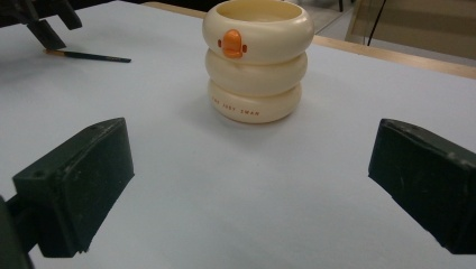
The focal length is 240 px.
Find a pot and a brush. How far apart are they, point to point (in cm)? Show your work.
Pot: at (257, 58), depth ≈ 19.9 cm
Brush: at (87, 55), depth ≈ 37.1 cm
Gap in the image plane ≈ 25.4 cm
Depth gap = 37.1 − 19.9 = 17.2 cm
Straight-line distance = √(gap in the image plane² + depth gap²) = √(25.4² + 17.2²) = 30.7 cm
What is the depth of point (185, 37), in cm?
43.6
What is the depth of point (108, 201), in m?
0.074
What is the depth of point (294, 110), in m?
0.271
